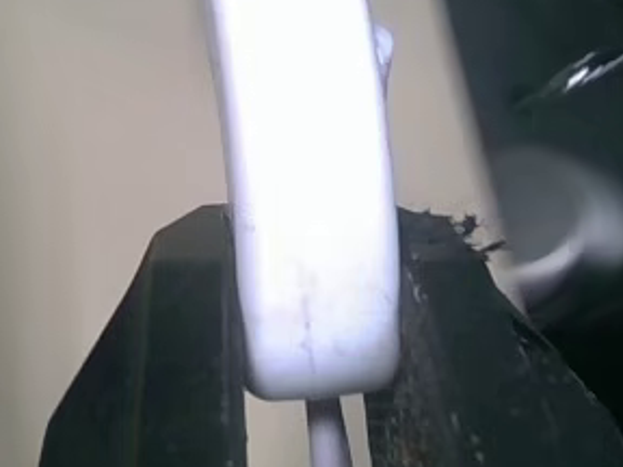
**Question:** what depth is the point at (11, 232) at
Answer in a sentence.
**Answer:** The camera is separated from the point at (11, 232) by 7.1 inches.

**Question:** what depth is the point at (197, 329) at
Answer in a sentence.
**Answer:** The camera is separated from the point at (197, 329) by 2.8 inches.

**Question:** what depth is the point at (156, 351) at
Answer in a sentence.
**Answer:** The camera is separated from the point at (156, 351) by 2.7 inches.

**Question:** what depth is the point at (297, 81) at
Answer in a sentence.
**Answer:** The camera is separated from the point at (297, 81) by 3.0 inches.

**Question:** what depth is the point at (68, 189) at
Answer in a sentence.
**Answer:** The camera is separated from the point at (68, 189) by 7.4 inches.

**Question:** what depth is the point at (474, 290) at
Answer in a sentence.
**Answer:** The camera is separated from the point at (474, 290) by 3.0 inches.

